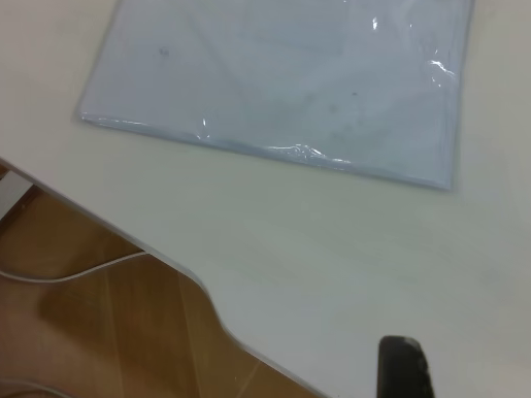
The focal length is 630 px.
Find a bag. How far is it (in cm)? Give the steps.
Location: (292, 60)
Edge pixels: (111, 19), (461, 72)
Span in pixels = √((461 − 111)² + (72 − 19)²) = 354 px
True span ≈ 31.3 cm
Distance from the camera = focal length × true span / span in pixels = 630 × 31.3 / 354 = 55.7 cm
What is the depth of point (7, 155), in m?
0.505
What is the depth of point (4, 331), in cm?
123.6
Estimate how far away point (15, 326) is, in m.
1.241
